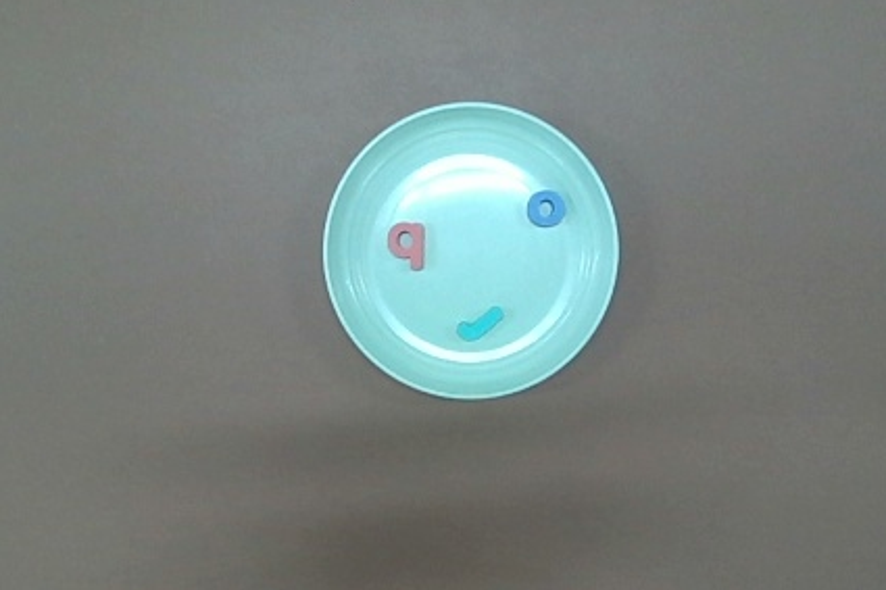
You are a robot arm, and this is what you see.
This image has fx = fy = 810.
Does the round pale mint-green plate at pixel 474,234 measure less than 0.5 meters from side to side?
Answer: yep
